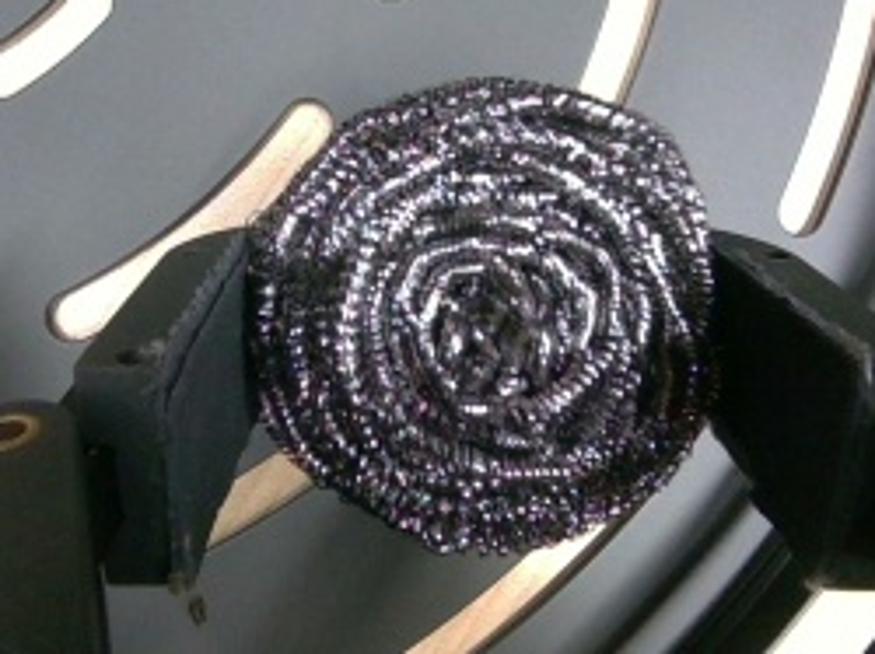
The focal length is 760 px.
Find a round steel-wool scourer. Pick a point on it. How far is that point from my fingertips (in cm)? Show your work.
Where the fingertips would meet: pixel (470, 285), depth: about 11.4 cm
Round steel-wool scourer: pixel (481, 267), depth: about 7.5 cm
Ahead = object depth - fingertip depth = 7.5 - 11.4 = -3.9 cm
Right of the fingertips: about -0.2 cm
Down from the fingertips: about -0.4 cm
Distance = sqrt(ahead^2 + right^2 + down^2) = sqrt((-3.9)^2 + (-0.2)^2 + (-0.4)^2) = 3.9 cm
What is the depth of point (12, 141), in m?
0.123
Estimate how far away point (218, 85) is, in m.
0.125
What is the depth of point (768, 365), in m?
0.082
